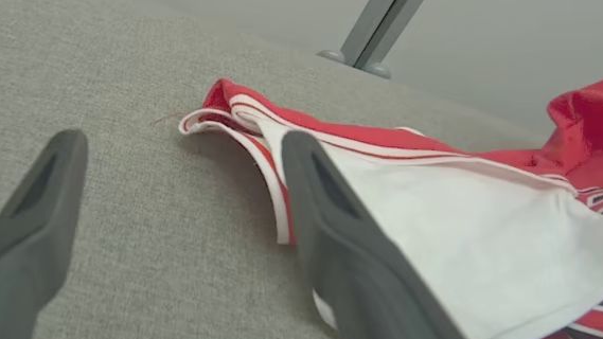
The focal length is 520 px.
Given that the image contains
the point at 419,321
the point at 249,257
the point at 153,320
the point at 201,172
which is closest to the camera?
the point at 419,321

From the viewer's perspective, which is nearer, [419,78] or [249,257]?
[249,257]

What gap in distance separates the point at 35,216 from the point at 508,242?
0.699 feet

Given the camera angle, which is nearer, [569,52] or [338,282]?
[338,282]

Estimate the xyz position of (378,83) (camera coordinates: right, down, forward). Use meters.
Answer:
(0.057, -0.066, 0.403)

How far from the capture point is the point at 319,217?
0.09 m

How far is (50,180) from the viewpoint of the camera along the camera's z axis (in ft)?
0.27

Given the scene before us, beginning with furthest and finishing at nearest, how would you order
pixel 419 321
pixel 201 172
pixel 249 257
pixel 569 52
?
pixel 569 52 → pixel 201 172 → pixel 249 257 → pixel 419 321

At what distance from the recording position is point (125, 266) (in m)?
0.19

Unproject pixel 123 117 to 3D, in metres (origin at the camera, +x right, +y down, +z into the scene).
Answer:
(-0.087, -0.025, 0.245)

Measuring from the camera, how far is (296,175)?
96 mm

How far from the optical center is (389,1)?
0.68 metres

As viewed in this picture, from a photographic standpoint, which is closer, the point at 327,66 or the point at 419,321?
the point at 419,321

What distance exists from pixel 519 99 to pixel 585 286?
61.3cm

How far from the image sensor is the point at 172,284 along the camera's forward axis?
19.3cm

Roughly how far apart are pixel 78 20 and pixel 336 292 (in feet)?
0.91

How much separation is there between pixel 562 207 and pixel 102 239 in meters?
0.20

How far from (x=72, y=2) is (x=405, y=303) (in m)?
0.31

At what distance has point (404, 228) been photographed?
0.783 ft

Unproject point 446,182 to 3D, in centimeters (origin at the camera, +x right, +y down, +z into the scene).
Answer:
(6.6, 0.5, 26.1)

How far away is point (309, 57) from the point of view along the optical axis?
0.39 meters

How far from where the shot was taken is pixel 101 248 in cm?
19.0
